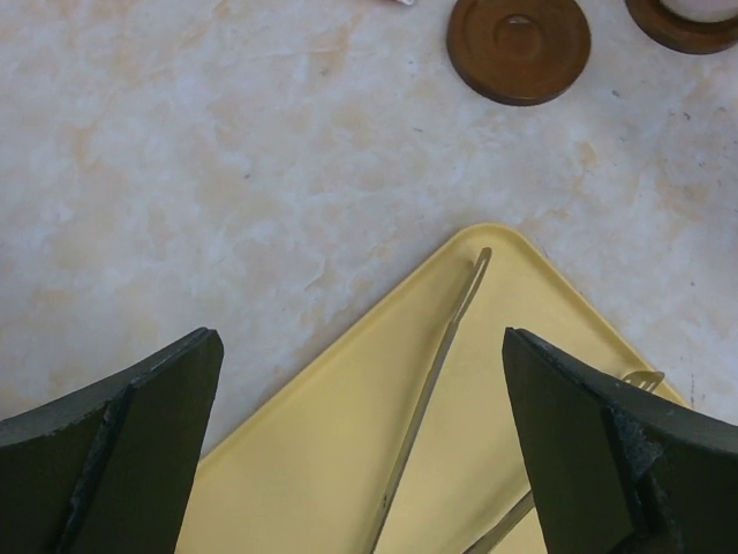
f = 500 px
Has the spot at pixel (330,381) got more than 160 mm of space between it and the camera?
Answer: Yes.
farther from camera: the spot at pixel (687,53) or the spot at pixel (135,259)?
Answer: spot at pixel (687,53)
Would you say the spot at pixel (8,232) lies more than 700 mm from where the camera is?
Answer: No.
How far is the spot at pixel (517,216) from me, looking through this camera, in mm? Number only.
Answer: 360
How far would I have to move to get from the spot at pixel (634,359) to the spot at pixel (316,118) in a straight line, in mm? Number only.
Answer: 279
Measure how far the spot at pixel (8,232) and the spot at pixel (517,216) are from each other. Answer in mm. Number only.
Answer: 359
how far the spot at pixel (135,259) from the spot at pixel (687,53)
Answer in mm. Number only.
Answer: 447
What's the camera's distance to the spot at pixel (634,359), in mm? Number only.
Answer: 334
